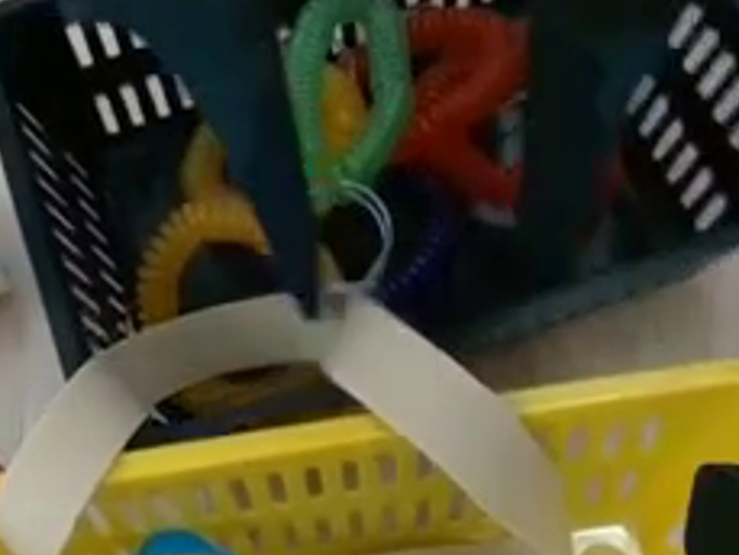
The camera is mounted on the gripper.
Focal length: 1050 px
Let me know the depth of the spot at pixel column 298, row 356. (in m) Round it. It's about 0.20 m away.
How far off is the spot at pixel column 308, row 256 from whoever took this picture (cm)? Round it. Around 20 cm.
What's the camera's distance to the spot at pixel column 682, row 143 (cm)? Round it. Looks like 25 cm.
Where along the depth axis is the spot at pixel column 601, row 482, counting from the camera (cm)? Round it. The spot at pixel column 601, row 482 sits about 21 cm away.
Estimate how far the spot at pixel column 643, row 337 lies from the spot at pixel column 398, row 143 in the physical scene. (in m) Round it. Best guess: 0.07 m.
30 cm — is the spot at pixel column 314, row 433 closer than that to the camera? yes
